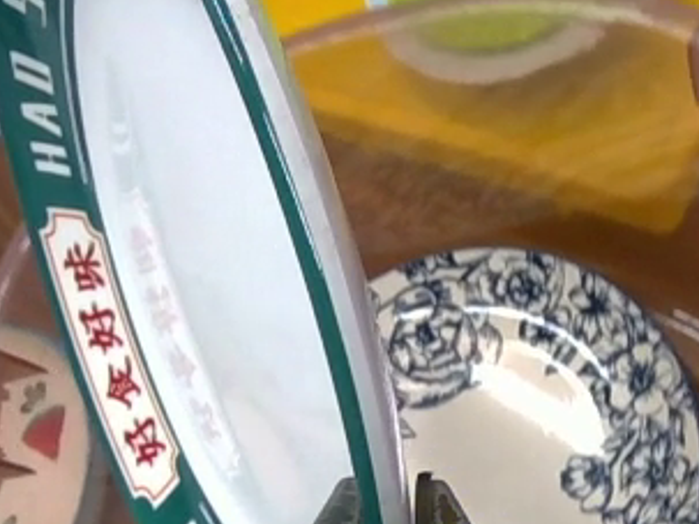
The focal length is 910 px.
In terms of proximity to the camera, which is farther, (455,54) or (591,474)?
(591,474)

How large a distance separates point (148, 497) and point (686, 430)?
0.203 m

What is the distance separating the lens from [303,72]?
1.134 ft

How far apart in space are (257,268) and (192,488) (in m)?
0.086

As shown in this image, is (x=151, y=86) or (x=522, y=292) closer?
(x=151, y=86)

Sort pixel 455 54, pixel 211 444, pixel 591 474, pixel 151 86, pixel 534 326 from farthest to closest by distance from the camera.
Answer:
pixel 534 326
pixel 591 474
pixel 455 54
pixel 211 444
pixel 151 86

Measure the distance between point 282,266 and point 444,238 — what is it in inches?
10.32

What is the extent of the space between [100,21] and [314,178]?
128 millimetres

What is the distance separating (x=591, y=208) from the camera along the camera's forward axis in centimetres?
39.3

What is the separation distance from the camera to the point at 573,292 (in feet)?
1.285

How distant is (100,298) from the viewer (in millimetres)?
261

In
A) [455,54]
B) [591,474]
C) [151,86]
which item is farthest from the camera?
[591,474]

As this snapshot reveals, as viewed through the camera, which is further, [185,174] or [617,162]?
[617,162]

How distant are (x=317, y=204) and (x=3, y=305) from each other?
0.978 feet

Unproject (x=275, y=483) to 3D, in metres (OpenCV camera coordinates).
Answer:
(-0.017, 0.052, 0.211)

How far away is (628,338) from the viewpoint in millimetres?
369

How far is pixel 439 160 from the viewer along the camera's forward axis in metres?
0.379

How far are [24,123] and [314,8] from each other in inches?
14.65

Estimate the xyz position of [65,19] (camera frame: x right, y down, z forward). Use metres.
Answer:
(-0.064, -0.054, 0.218)

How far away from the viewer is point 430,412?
15.96 inches

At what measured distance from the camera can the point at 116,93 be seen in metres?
0.217

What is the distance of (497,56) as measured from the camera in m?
0.317

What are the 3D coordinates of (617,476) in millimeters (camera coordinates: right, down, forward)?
(108, 86, 352)
